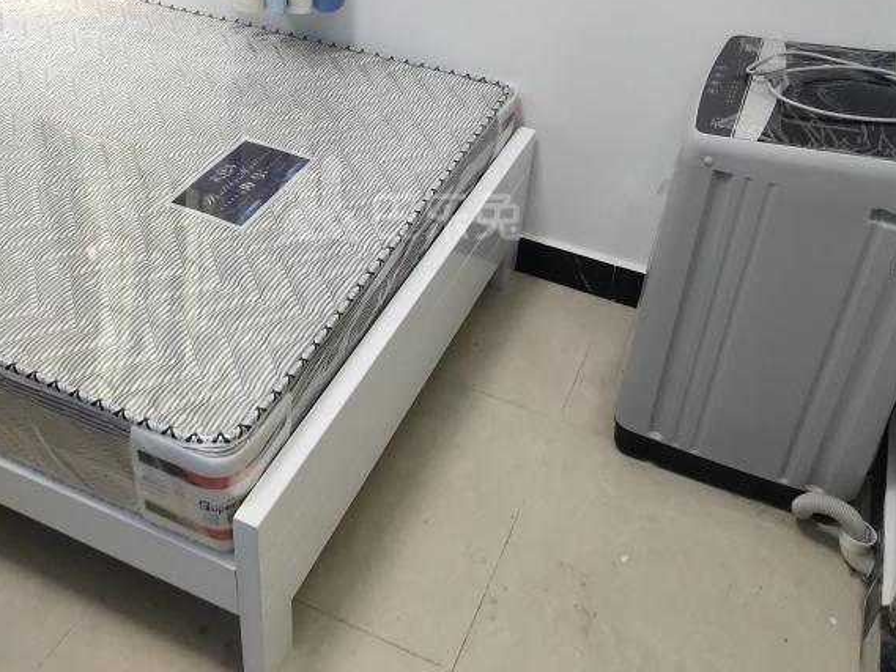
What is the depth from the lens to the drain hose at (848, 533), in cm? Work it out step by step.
Edges: (796, 496), (875, 567)
Real span across the view ~ 19.5 cm
Span in the image = sqrt((875 - 796)**2 + (567 - 496)**2) = 106 px
Focal length ~ 950 px
Distance from the camera = focal length * real span / span in the image = 950 * 19.5 / 106 = 174.8 cm
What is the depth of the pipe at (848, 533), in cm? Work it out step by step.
Edges: (796, 496), (875, 568)
Real span across the view ~ 19.6 cm
Span in the image = sqrt((875 - 796)**2 + (568 - 496)**2) = 107 px
Distance from the camera = focal length * real span / span in the image = 950 * 19.6 / 107 = 174.0 cm
